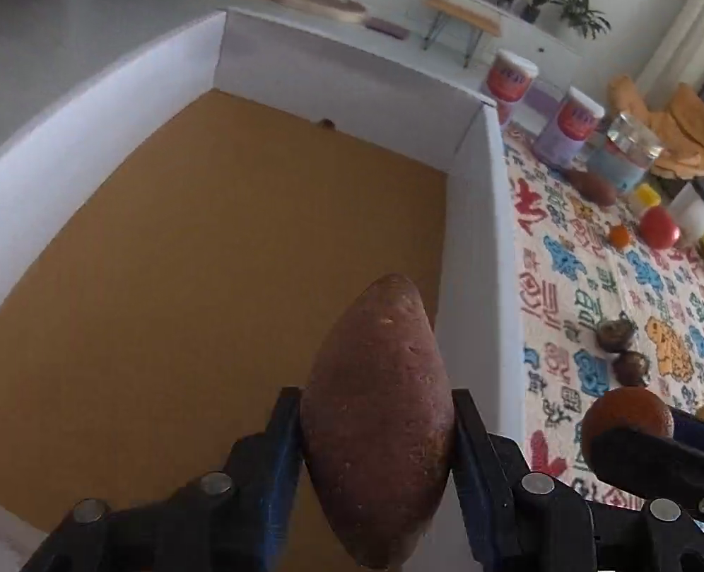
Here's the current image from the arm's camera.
Input: depth of the reddish-brown sweet potato @ (375, 421)
(in centimeters)
Output: 9.0 centimetres
Input: Which is closest to the camera between point (342, 193) and the white-walled box @ (251, 273)?
Output: The white-walled box @ (251, 273)
Input: what's the gap in depth from point (631, 177) to point (548, 93)
(in centimeters)
Output: 196.0 centimetres
Input: Which lies at a shorter distance from the camera: point (34, 146) or point (20, 271)?
Output: Point (34, 146)
Input: How far is point (103, 387) from where the picture was taken in centimeters?
Output: 21.9 centimetres
Input: How far back from the lens is point (502, 187) in centimeters?
Output: 29.8 centimetres
Input: How much is the distance from point (502, 187) to point (342, 193) in centimeters?
Output: 14.7 centimetres
